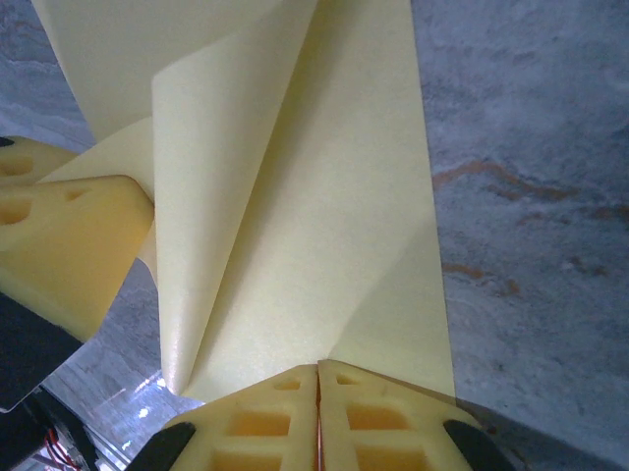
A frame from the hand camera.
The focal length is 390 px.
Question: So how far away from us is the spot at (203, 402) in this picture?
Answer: Roughly 142 mm

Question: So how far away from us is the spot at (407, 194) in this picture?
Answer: Roughly 61 mm

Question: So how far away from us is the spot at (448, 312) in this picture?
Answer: Roughly 66 mm

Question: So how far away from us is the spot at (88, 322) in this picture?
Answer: Roughly 93 mm

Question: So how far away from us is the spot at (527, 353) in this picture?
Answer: Roughly 60 mm

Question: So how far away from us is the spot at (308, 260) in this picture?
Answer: Roughly 80 mm

